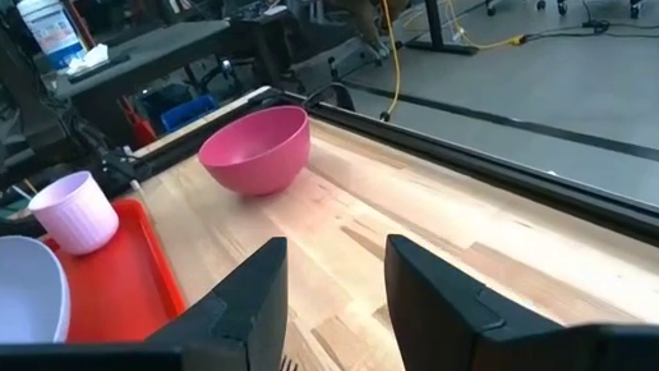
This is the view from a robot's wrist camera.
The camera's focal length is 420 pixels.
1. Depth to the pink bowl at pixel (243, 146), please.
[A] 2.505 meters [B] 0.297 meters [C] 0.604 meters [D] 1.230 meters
C
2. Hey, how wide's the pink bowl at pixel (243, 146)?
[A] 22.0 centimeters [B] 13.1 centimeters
B
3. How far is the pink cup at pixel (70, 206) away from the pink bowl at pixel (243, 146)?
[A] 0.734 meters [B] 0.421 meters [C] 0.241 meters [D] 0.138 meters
C
